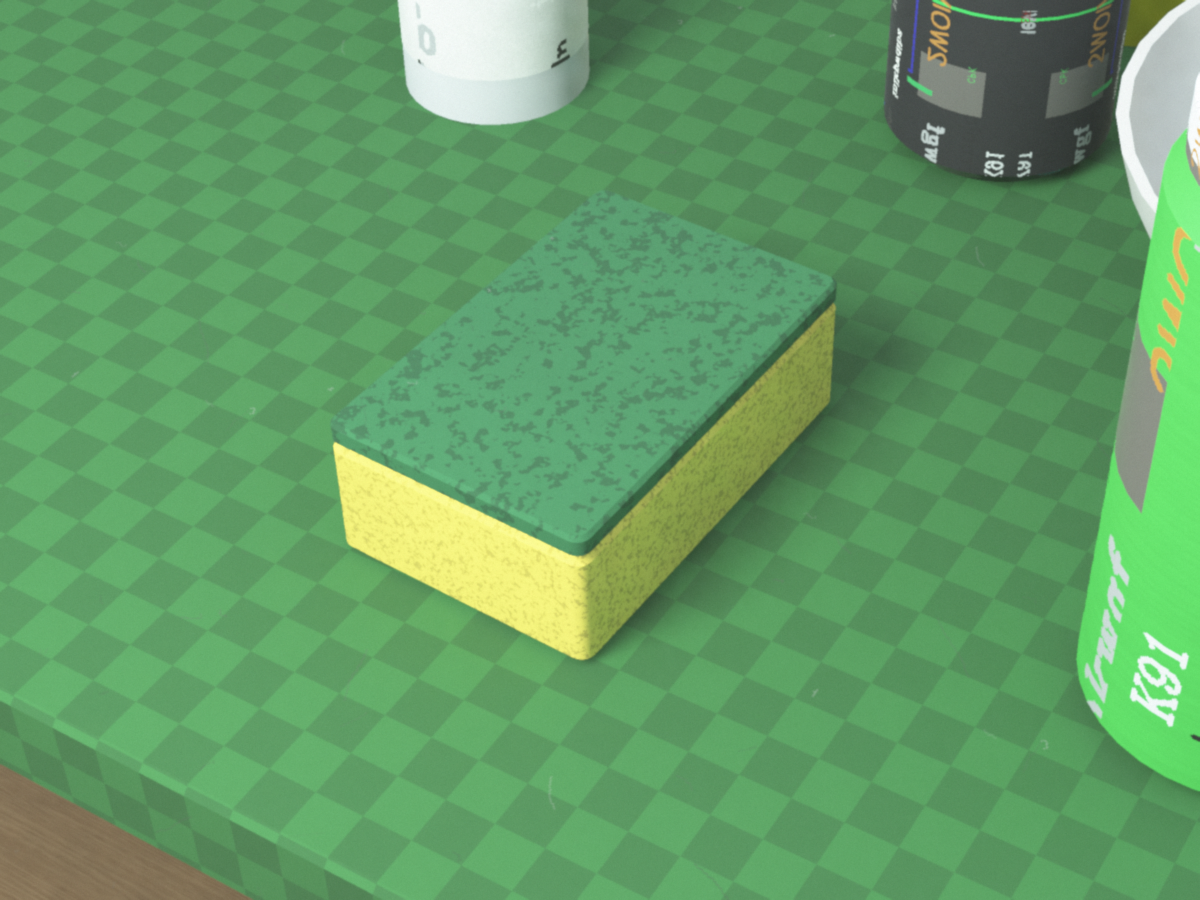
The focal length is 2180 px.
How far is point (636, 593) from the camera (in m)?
0.485
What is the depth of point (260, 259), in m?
0.592
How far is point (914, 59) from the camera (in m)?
0.595
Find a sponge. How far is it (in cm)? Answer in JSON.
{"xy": [586, 419], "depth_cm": 48.1}
